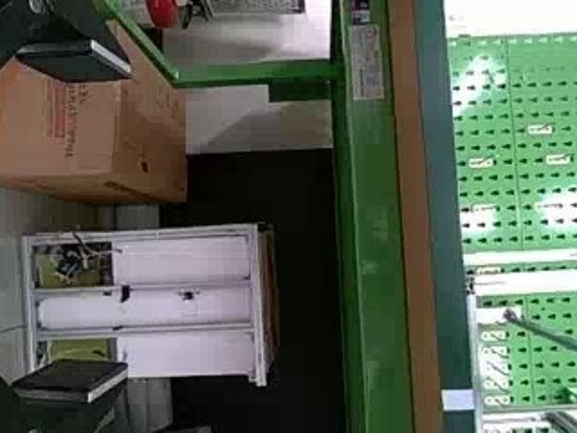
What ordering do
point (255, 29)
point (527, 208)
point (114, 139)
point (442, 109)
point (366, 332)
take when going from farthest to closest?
point (255, 29) > point (527, 208) > point (114, 139) > point (366, 332) > point (442, 109)

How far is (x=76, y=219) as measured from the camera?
1.122 metres

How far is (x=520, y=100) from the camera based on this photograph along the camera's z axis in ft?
3.983

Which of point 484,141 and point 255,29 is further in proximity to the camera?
point 255,29

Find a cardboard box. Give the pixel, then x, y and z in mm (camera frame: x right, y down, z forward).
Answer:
(105, 136), at (-352, -155, 776)

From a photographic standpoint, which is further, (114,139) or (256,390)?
(256,390)

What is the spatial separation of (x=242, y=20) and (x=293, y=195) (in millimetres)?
701

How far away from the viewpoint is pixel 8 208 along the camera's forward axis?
89.4cm

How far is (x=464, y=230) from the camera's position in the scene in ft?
3.944

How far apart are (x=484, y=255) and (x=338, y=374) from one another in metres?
0.661

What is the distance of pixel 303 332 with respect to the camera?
127.2cm

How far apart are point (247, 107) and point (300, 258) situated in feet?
1.940

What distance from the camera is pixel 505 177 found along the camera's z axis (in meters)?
1.201

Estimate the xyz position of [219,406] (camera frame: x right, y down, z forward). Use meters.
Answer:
(-0.224, 0.620, 1.275)

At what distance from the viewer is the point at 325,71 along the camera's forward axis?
113.8cm

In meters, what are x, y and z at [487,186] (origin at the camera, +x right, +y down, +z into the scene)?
(0.640, -0.095, 1.204)

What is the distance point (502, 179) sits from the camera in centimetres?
120.2

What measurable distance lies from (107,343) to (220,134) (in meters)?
0.812
